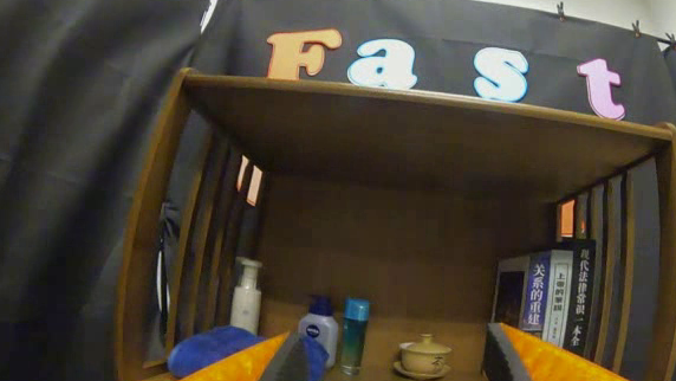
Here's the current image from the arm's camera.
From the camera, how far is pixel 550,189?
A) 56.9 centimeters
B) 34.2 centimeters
A
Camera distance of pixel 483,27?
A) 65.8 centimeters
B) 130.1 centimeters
B
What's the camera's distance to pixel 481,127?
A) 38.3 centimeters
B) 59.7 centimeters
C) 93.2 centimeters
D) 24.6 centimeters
A
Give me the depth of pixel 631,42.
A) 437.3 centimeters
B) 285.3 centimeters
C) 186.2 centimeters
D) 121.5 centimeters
D
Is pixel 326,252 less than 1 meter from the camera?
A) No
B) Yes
B
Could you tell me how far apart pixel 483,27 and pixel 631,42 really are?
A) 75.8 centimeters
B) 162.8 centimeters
A
